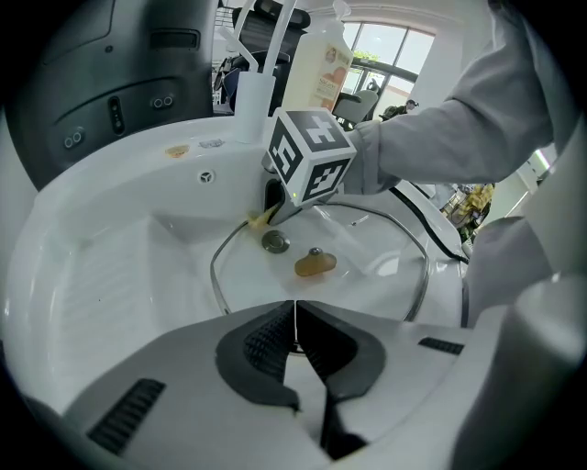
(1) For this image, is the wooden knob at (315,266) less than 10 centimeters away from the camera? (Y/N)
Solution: N.
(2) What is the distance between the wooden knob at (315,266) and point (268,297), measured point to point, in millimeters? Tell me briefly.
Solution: The estimated distance from point (268,297) to the wooden knob at (315,266) is 91 millimeters.
